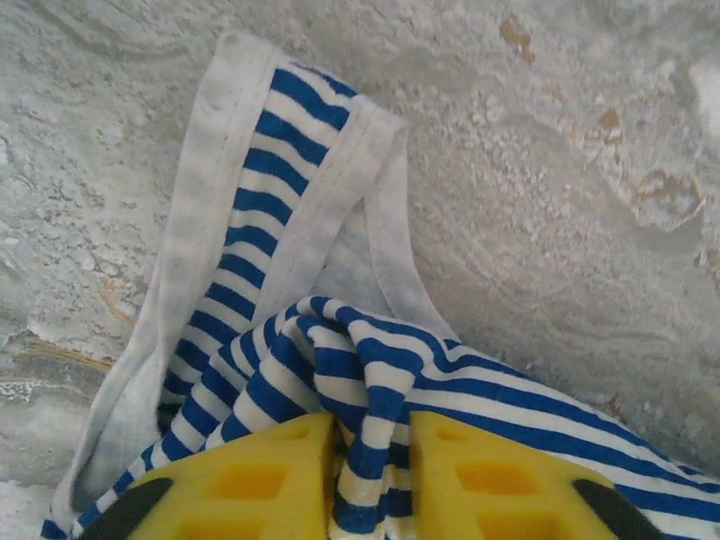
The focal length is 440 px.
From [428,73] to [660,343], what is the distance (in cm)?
11.1

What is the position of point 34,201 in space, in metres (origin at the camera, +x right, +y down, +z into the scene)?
(-0.079, -0.016, 0.104)

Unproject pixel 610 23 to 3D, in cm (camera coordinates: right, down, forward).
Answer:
(6.0, -6.1, 10.7)

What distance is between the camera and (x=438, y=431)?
80 millimetres

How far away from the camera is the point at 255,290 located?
11.3 centimetres

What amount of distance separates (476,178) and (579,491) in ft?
0.254

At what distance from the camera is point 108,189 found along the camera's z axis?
0.345 ft

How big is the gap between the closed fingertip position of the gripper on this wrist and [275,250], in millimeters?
50

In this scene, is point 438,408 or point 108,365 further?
point 108,365

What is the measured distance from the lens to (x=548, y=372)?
13.7 cm

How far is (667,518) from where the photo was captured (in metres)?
0.112

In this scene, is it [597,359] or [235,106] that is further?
[597,359]

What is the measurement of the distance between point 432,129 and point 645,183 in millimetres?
63

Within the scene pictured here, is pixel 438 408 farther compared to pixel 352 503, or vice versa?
pixel 438 408

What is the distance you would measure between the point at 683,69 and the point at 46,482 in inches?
8.27

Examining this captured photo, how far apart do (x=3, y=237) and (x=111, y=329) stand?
33 millimetres

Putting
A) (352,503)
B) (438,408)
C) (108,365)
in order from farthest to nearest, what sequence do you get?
(108,365), (438,408), (352,503)

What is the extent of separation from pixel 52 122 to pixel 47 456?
9.3 cm

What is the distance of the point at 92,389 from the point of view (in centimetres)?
12.1

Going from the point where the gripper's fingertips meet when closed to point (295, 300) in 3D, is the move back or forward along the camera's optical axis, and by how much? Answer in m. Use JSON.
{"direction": "forward", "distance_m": 0.021}

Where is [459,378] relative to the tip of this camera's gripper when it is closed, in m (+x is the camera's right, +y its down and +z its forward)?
(0.021, -0.009, 0.012)

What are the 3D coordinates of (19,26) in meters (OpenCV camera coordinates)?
(-0.074, -0.052, 0.093)

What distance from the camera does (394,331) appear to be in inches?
3.88

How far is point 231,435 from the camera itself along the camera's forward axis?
9.1 cm

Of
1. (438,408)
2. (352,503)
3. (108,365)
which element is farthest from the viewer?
(108,365)

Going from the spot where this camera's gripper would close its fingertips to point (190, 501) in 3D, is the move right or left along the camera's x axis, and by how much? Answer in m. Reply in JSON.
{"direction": "left", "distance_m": 0.025}

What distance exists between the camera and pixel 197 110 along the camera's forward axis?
0.101 meters
